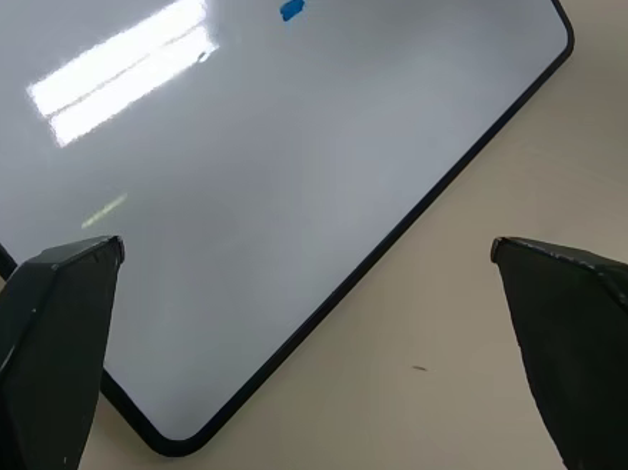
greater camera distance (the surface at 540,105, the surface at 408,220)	the surface at 540,105
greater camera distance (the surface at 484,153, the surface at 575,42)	the surface at 575,42
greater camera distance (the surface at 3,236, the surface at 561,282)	the surface at 3,236
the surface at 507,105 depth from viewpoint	212 millimeters
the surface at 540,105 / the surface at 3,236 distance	197 millimeters
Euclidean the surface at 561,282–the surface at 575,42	196 millimeters
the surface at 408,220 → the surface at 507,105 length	67 millimeters
